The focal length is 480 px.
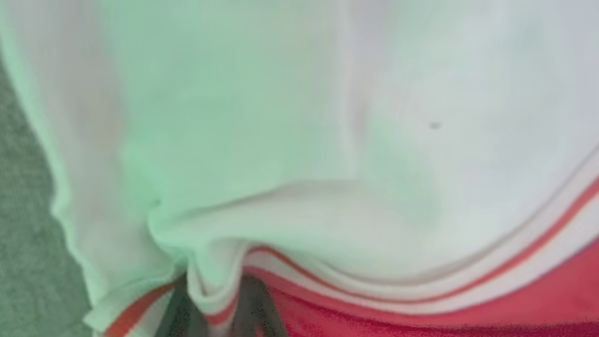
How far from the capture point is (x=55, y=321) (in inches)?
3.63

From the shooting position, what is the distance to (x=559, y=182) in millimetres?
115

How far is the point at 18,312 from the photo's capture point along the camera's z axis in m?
0.089

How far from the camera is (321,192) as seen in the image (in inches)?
3.70

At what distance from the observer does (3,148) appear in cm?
8.0

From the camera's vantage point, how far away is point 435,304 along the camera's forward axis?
0.112 meters

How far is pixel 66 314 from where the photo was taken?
0.092 metres

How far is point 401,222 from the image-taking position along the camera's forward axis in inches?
4.02

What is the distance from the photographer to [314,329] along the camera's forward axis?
0.355ft
